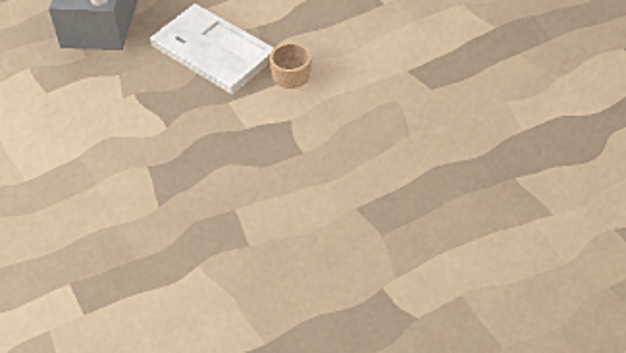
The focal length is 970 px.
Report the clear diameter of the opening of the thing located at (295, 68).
3.8cm
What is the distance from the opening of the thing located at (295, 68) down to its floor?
2.3cm
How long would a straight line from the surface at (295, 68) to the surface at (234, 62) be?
6.8cm
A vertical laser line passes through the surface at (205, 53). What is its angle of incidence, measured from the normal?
1°
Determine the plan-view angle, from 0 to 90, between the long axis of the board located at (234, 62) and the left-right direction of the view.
39°
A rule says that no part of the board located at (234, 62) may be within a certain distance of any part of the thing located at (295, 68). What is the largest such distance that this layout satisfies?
1.0cm
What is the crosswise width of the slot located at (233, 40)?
2.8cm
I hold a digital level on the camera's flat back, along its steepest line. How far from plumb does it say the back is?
52°
